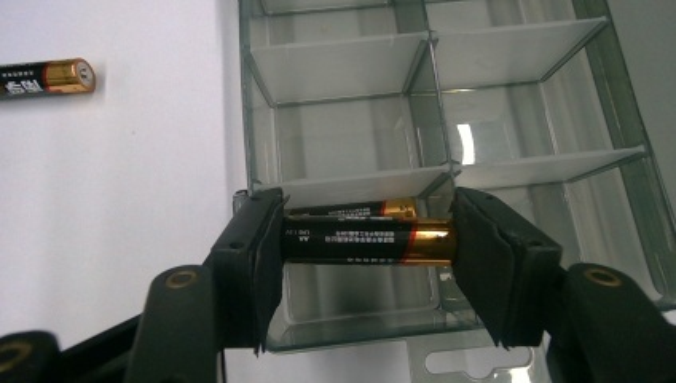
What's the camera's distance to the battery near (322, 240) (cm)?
About 8.4 cm from the camera.

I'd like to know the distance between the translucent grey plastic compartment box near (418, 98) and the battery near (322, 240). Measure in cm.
I get 9.0 cm.

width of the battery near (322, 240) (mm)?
11 mm wide.

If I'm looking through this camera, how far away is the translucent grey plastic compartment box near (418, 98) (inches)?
That's 5.8 in.

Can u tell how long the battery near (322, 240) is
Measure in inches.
Looks like 1.7 in.

